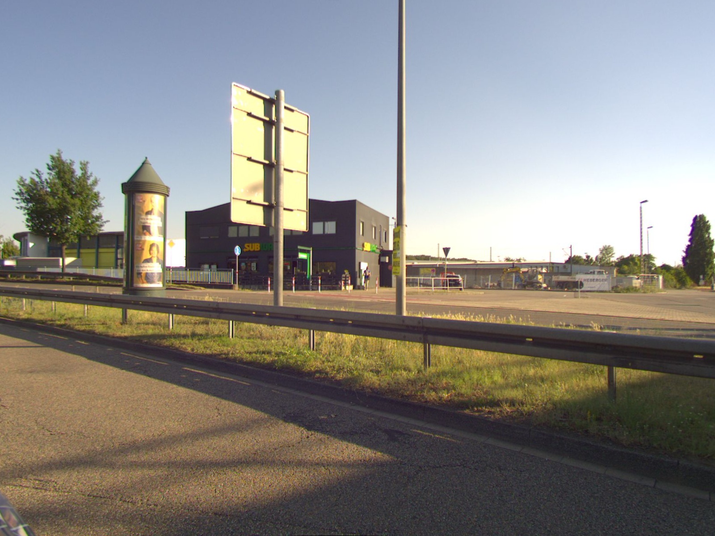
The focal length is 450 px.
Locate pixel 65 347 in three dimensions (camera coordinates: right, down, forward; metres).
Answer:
(-5.50, 1.46, 8.15)

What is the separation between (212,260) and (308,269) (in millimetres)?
12423

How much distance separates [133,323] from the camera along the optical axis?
10803 mm

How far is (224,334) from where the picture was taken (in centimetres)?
871

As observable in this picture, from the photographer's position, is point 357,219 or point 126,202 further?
point 357,219

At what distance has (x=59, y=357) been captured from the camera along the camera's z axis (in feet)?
24.5

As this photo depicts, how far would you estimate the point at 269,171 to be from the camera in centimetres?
1062

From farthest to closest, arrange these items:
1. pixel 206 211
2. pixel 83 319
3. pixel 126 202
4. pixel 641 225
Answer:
pixel 641 225 > pixel 206 211 > pixel 126 202 > pixel 83 319

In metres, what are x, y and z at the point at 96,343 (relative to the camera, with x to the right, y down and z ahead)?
(-5.22, 1.46, 8.68)

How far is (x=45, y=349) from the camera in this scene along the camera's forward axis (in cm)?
813

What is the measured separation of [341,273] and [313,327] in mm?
31237

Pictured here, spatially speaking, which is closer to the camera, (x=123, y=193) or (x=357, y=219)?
(x=123, y=193)

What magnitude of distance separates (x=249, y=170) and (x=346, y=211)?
27.6 metres

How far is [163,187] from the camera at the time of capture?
16.6 metres

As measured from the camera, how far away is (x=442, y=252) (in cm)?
3327

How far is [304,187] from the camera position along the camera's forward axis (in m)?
11.6

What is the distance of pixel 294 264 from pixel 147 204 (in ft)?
97.4

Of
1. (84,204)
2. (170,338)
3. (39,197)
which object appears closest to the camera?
(170,338)

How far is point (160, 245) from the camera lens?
16622 mm

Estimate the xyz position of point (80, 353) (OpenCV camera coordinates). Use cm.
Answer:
(-493, 147, 771)

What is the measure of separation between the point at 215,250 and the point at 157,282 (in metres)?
26.4

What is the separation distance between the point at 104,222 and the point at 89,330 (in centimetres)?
2986

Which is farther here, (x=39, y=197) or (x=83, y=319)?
(x=39, y=197)
